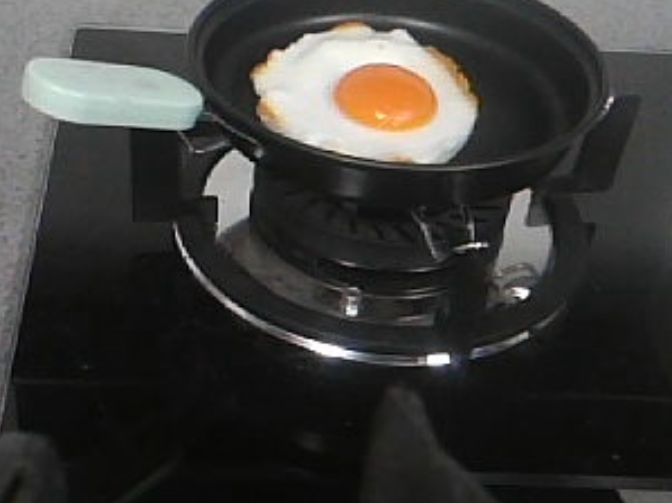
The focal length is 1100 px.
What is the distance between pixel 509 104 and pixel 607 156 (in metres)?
0.062

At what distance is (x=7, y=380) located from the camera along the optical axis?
0.401 meters

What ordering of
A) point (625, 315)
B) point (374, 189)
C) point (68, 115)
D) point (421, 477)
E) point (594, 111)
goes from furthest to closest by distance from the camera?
point (625, 315) → point (594, 111) → point (374, 189) → point (68, 115) → point (421, 477)

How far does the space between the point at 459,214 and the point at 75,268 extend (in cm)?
16.0

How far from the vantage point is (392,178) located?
37.8 cm

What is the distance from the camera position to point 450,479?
0.350ft

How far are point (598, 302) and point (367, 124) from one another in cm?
12.9

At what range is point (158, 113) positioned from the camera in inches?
14.41

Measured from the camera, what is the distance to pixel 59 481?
0.114m

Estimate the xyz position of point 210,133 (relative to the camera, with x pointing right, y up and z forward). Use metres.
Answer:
(-0.049, 0.046, 0.431)

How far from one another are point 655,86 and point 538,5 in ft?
0.534

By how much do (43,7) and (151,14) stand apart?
6.2cm

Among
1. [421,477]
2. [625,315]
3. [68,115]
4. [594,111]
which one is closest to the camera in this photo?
[421,477]

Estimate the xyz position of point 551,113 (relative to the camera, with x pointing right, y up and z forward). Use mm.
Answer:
(85, 55, 447)

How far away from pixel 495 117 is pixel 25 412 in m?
0.219

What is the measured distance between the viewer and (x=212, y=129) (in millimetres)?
431

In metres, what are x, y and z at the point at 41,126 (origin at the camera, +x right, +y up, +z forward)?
(-0.145, 0.062, 0.534)

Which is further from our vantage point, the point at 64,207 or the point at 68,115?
the point at 64,207

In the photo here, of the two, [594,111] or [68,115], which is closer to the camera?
[68,115]

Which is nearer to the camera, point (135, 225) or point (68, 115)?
point (68, 115)

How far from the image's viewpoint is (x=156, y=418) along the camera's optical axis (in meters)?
0.393

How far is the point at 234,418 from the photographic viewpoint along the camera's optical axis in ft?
1.304

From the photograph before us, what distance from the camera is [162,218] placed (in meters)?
0.459
